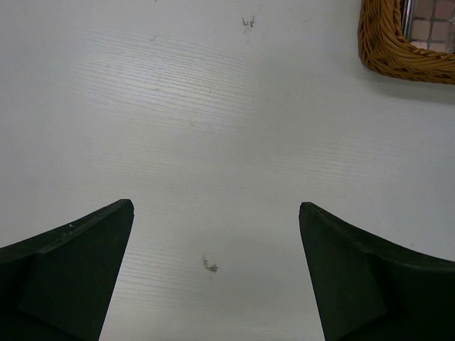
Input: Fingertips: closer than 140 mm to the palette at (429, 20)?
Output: no
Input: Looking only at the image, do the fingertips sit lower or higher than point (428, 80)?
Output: lower
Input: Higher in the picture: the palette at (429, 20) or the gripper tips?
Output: the palette at (429, 20)
